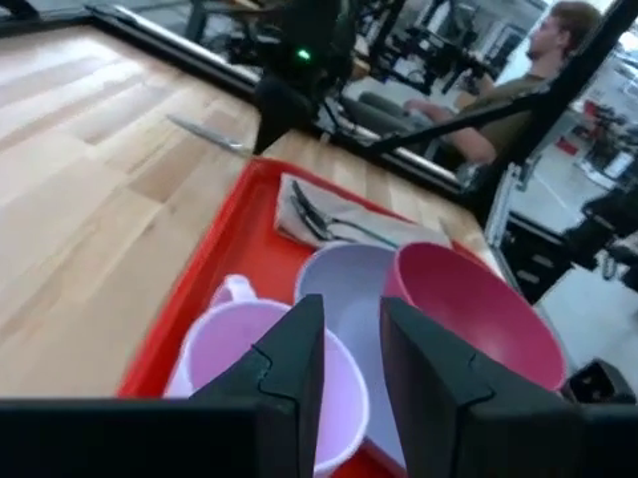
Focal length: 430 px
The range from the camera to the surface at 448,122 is 29in.
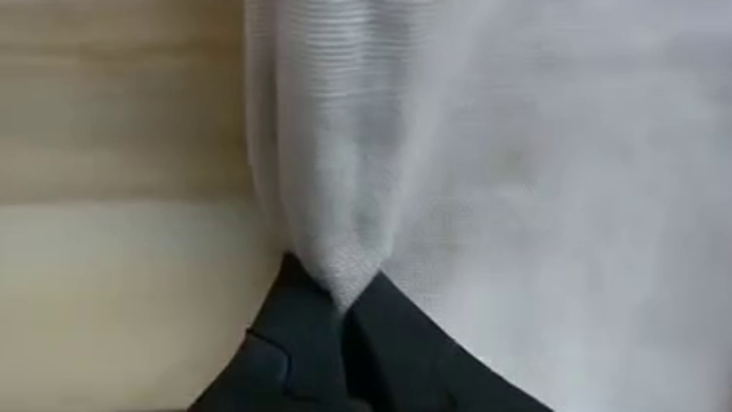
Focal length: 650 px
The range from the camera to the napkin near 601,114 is 4in.
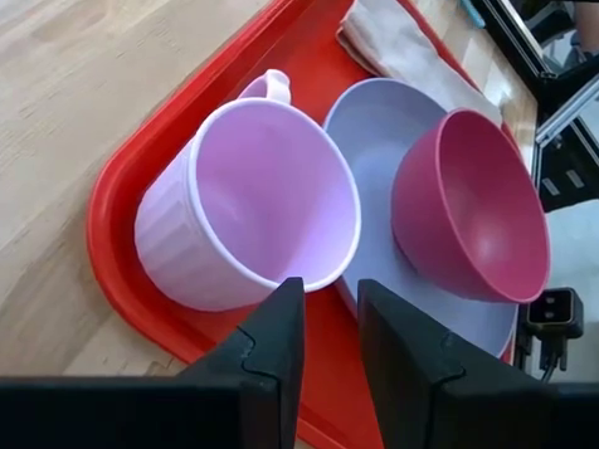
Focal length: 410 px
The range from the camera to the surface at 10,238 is 7in.
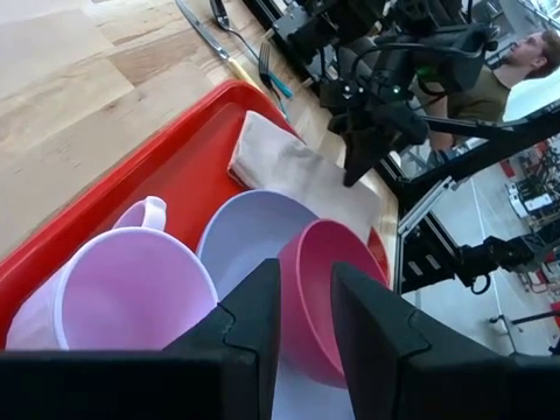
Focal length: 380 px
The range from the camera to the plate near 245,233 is 15in.
